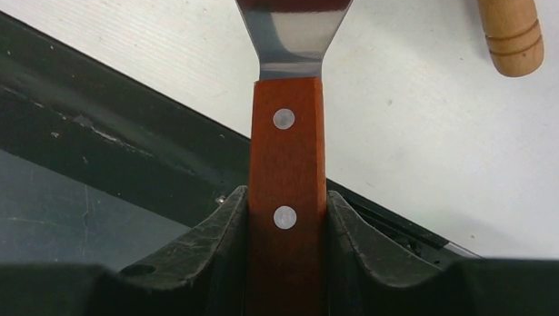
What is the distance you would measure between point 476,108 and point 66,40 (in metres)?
0.315

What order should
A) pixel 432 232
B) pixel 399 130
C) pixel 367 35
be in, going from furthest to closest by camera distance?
1. pixel 432 232
2. pixel 399 130
3. pixel 367 35

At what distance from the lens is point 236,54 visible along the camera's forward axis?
28.8 cm

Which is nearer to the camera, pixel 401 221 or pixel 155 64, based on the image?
pixel 155 64

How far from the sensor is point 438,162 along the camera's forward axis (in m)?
0.342

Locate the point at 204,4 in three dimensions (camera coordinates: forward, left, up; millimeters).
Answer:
(266, 51, 105)

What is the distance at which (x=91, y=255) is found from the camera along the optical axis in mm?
458

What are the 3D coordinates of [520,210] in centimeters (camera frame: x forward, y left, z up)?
(37.3, -23.4, -5.1)

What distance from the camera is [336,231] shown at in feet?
0.327

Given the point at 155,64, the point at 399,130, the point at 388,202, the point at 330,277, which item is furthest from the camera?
the point at 388,202

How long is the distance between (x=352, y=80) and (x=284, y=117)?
7.07 inches

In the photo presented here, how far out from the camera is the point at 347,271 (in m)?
0.078

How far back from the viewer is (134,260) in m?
0.459

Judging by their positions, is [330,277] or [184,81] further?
[184,81]

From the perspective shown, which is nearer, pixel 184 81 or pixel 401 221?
pixel 184 81

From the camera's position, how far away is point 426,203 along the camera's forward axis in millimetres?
375

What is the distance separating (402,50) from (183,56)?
16.0 cm

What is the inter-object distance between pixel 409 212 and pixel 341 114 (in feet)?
0.449

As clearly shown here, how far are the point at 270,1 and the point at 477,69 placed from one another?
20.6 centimetres

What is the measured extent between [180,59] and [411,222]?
267mm

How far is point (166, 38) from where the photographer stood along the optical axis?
0.284 meters

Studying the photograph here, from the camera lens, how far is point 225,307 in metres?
0.080

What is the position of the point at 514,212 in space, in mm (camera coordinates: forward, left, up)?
(375, -229, -53)
